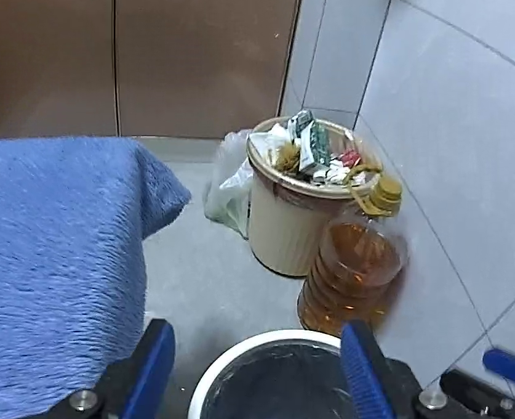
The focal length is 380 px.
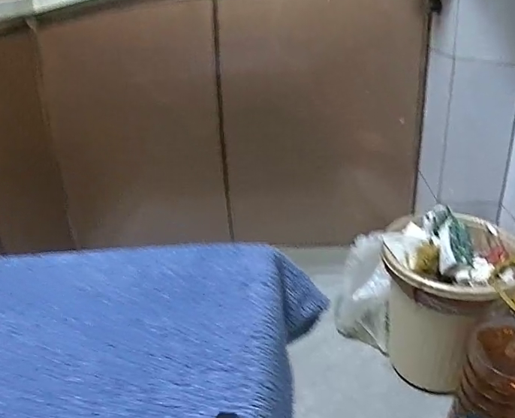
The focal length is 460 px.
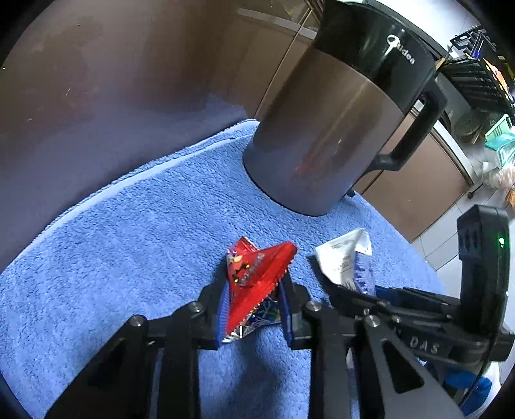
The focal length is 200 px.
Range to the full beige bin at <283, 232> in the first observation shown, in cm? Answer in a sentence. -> The full beige bin at <283, 232> in the first observation shown has a depth from the camera of 75 centimetres.
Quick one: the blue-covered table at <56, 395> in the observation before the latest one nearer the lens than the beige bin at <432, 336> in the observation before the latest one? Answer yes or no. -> yes
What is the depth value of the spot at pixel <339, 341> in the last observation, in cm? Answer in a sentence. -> The spot at pixel <339, 341> in the last observation is at a depth of 6 centimetres.
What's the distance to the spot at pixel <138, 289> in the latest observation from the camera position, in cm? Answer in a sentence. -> The z-distance from the camera to the spot at pixel <138, 289> in the latest observation is 11 centimetres.
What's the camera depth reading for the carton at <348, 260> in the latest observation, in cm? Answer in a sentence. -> By my estimate, the carton at <348, 260> in the latest observation is 16 centimetres from the camera.
